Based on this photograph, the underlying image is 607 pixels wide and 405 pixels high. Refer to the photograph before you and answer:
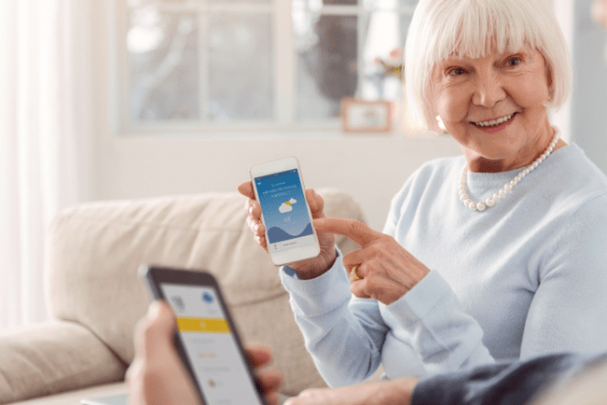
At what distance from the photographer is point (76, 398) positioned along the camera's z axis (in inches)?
76.8

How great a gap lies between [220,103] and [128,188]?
60 centimetres

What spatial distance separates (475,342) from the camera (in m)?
1.13

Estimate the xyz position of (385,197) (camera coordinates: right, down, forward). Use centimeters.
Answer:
(34, -2, 336)

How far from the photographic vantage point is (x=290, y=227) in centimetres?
126

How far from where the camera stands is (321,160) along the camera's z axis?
3.35 metres

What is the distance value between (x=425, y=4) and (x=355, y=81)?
232 centimetres

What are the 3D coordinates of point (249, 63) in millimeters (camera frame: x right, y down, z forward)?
(-241, -619, 3637)

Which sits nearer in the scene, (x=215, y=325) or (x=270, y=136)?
(x=215, y=325)

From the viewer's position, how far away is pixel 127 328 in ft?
6.99

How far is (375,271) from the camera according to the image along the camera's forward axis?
45.8 inches

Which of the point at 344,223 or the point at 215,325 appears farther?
the point at 344,223

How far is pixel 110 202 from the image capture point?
236 centimetres

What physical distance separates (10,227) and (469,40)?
7.20 ft

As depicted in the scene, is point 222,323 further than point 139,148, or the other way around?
point 139,148

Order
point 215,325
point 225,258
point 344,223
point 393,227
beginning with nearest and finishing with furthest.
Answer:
point 215,325
point 344,223
point 393,227
point 225,258

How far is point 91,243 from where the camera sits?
88.4 inches

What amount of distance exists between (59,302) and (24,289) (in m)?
0.85

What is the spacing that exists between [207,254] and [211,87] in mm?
1631

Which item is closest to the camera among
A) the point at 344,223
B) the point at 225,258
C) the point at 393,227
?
the point at 344,223

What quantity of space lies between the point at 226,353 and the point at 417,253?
68 cm

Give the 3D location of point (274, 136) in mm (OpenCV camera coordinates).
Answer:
(-121, -276, 3409)

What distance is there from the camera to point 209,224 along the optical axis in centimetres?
220
